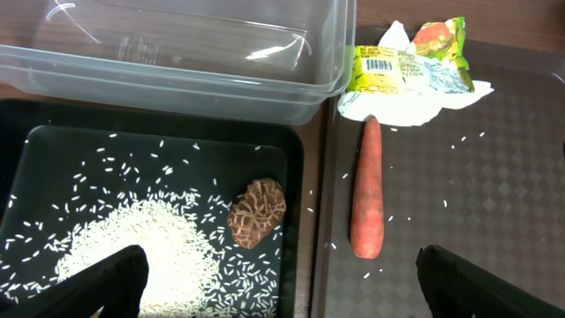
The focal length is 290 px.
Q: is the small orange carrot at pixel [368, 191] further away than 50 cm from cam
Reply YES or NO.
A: NO
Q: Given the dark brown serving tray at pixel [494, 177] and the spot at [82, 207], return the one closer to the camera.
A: The spot at [82, 207] is closer.
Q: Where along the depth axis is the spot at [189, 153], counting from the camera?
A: About 27.7 cm from the camera.
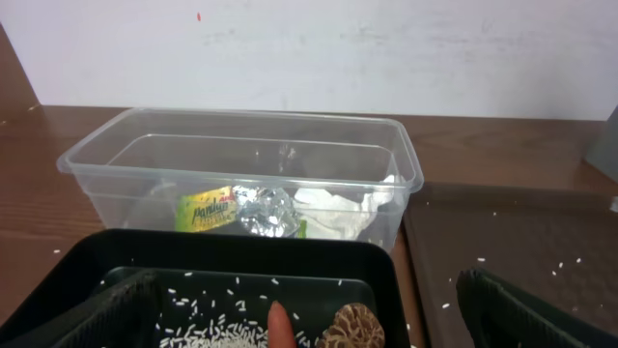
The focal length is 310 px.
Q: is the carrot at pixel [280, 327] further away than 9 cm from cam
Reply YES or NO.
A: YES
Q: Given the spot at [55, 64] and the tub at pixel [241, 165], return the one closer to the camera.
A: The tub at pixel [241, 165] is closer.
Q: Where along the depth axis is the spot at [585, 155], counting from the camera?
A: About 48.5 cm from the camera.
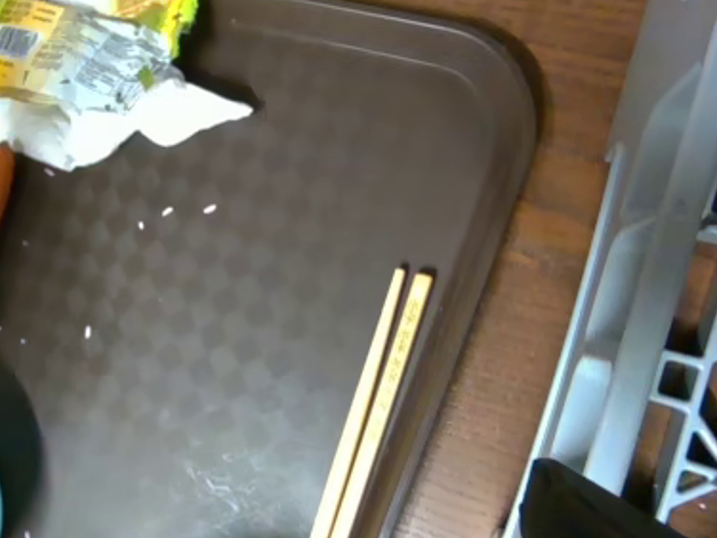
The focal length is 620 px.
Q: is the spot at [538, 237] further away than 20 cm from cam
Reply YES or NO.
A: YES
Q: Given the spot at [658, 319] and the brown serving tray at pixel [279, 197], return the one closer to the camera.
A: The spot at [658, 319] is closer.
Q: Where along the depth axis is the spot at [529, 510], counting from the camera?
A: About 9.1 cm from the camera.
